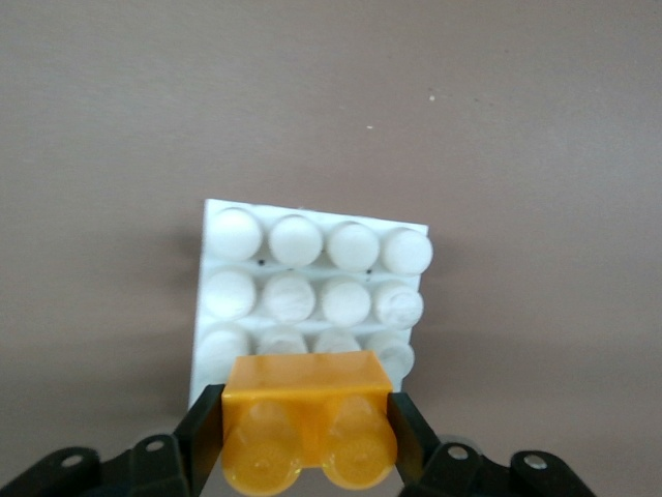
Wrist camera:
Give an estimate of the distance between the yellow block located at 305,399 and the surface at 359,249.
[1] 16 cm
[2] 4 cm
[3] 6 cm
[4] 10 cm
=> 4
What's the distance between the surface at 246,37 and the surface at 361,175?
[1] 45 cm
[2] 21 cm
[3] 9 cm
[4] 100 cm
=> 3
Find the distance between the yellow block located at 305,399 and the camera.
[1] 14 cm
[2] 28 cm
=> 1
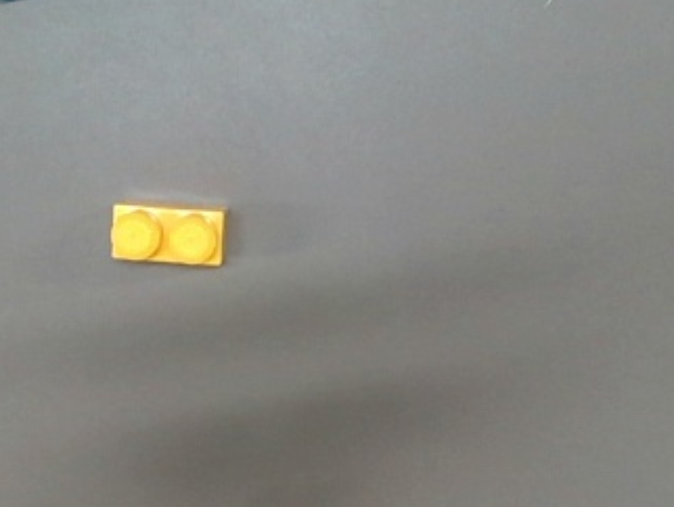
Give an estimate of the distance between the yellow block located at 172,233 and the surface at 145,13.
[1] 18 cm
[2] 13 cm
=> 2
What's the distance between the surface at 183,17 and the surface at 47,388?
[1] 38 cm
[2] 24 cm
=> 2
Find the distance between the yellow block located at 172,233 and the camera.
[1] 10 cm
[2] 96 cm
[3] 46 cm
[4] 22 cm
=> 3
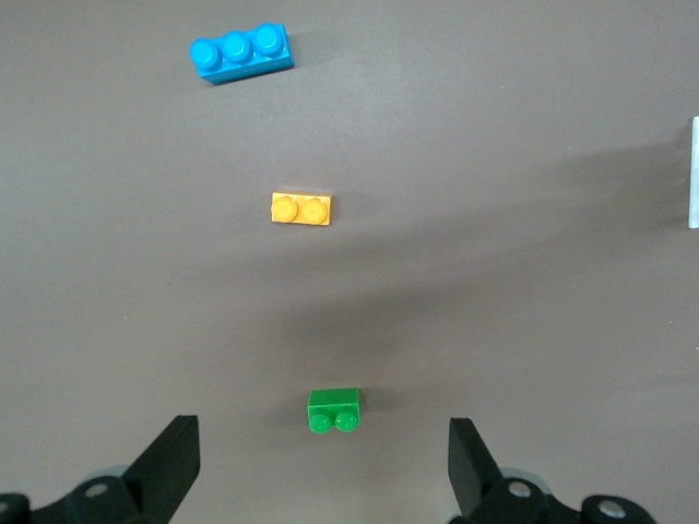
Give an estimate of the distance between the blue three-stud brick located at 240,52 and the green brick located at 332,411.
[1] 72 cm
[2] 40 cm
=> 2
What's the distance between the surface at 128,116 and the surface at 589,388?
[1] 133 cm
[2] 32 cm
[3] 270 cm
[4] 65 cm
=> 4
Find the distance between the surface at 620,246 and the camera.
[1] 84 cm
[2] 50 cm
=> 2
